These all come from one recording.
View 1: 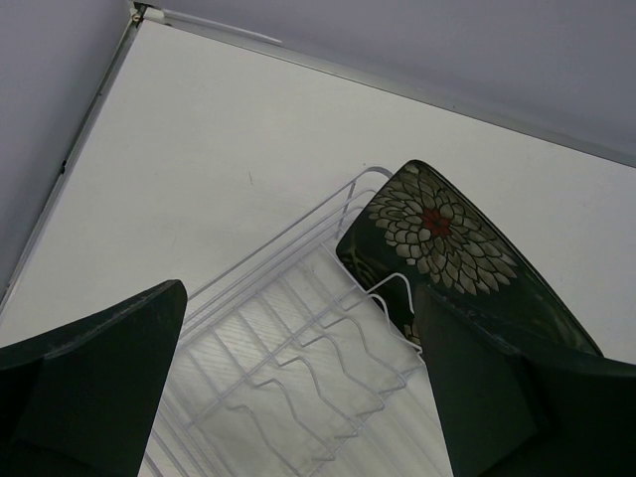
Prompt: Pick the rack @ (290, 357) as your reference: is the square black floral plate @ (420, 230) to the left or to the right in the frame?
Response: Right.

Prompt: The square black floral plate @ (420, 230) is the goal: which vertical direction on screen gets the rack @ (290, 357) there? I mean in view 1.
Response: Up.

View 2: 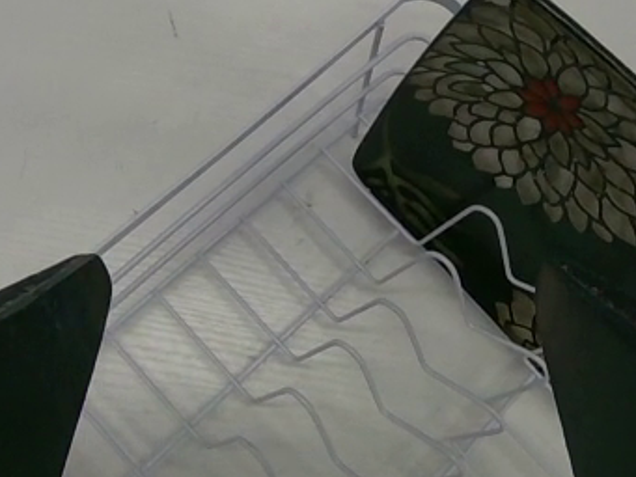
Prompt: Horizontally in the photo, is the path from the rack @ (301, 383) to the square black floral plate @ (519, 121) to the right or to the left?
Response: Right.

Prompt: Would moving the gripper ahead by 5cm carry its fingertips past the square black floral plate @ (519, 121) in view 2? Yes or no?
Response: No.

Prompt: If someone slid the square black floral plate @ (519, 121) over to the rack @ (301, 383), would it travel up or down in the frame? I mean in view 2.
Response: Down.

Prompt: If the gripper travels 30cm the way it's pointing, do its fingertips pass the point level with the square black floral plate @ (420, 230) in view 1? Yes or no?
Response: Yes.

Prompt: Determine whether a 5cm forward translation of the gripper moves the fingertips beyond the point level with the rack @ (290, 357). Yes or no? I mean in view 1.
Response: No.

